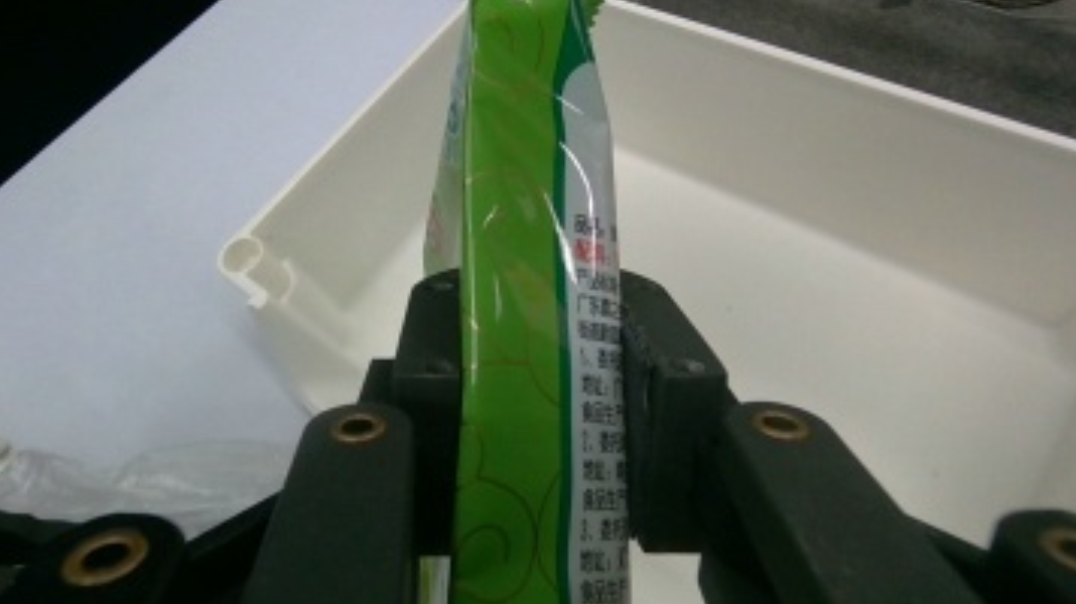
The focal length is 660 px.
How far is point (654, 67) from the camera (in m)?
0.29
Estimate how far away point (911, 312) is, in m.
0.27
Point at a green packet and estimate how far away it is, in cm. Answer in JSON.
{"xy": [524, 191], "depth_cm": 8.8}
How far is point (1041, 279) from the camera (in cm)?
24.5
